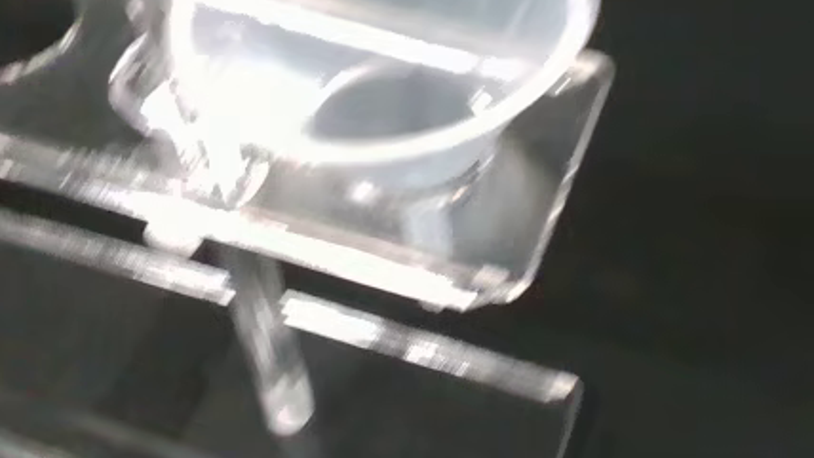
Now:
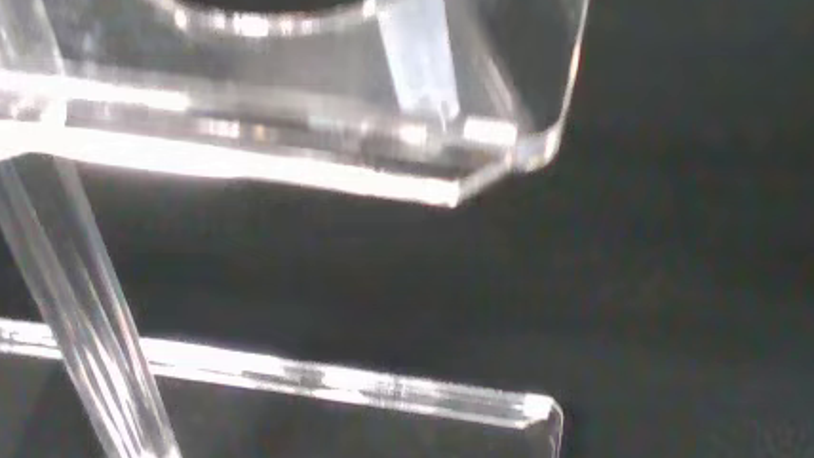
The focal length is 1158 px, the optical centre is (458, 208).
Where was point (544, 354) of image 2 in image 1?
[576, 346]
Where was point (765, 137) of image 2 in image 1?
[787, 194]
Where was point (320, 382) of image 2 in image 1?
[407, 349]
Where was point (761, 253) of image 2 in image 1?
[760, 290]
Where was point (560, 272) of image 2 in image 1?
[600, 284]
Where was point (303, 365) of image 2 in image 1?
[395, 334]
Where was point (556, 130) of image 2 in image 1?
[525, 279]
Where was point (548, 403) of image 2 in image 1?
[571, 385]
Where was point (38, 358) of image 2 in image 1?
[213, 297]
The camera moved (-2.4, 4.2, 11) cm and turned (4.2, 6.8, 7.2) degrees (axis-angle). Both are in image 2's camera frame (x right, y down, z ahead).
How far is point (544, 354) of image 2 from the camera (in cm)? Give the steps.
In image 1: (576, 346)
Lens distortion: small
Corrected for the turn = (576, 346) rotated by (-4.2, -6.8, -7.2) degrees = (461, 424)
Shift in x = 461 - 544 = -83 px
Pixels from centre = 461 - 458 = 3 px
Depth = (focal length × move right - pixels from centre × move ahead) / shift = (1158 × (-2.4) - 3 × 11) / (-83) = (-2779.2 - 33) / (-83) = -2812.2 / (-83) = 33.9 cm
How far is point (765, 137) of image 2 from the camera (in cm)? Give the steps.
In image 1: (787, 194)
Lens distortion: small
Corrected for the turn = (787, 194) rotated by (-4.2, -6.8, -7.2) degrees = (644, 246)
Shift in x = 644 - 765 = -121 px
Pixels from centre = 644 - 458 = 186 px
Depth = (focal length × move right - pixels from centre × move ahead) / shift = (1158 × (-2.4) - 186 × 11) / (-121) = (-2779.2 - 2046) / (-121) = -4825.2 / (-121) = 39.9 cm
